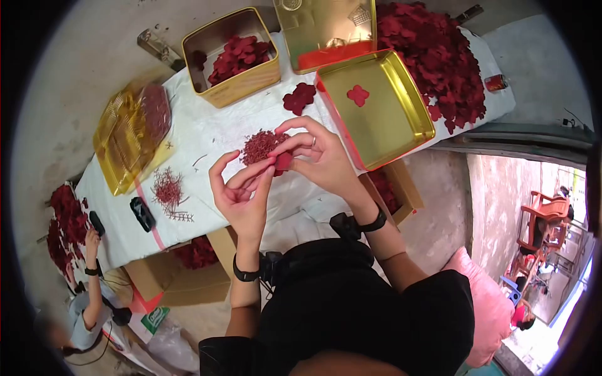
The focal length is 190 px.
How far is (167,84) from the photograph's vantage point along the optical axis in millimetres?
373

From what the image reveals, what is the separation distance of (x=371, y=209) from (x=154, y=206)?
1.820ft

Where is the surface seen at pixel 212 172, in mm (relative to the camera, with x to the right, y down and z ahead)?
(-117, -22, 221)

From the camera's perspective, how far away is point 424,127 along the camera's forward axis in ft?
1.45

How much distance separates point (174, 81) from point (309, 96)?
37.9 centimetres

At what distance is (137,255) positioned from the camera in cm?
45.0

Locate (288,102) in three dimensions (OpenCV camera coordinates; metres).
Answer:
(-0.042, -0.202, 0.411)

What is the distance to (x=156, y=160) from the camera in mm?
407

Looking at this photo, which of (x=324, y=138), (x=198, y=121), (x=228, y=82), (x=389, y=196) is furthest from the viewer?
(x=389, y=196)

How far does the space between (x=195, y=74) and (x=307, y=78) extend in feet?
0.97

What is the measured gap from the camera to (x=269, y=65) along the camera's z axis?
12.46 inches

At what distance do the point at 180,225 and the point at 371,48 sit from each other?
71.3 cm

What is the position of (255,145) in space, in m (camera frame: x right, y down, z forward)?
(-0.116, -0.104, 0.424)

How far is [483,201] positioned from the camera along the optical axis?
3.878 feet

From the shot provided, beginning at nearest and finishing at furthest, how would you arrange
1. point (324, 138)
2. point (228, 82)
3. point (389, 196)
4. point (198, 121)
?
point (324, 138) → point (228, 82) → point (198, 121) → point (389, 196)

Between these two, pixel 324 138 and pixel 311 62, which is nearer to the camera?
pixel 324 138

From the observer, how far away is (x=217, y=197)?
0.758 feet

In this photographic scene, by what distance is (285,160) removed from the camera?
0.825ft

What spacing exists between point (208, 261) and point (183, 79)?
34.71 inches

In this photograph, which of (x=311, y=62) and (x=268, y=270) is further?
(x=311, y=62)

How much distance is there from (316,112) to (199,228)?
42.3 centimetres

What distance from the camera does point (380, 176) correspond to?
84.6 cm

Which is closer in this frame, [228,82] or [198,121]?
[228,82]
